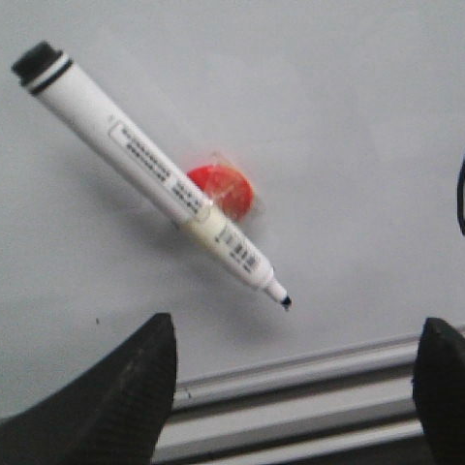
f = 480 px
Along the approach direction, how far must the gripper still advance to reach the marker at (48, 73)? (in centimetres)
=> Roughly 4.0 centimetres.
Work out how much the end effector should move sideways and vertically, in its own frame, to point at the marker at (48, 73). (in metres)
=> It's 0.067 metres left and 0.061 metres up.
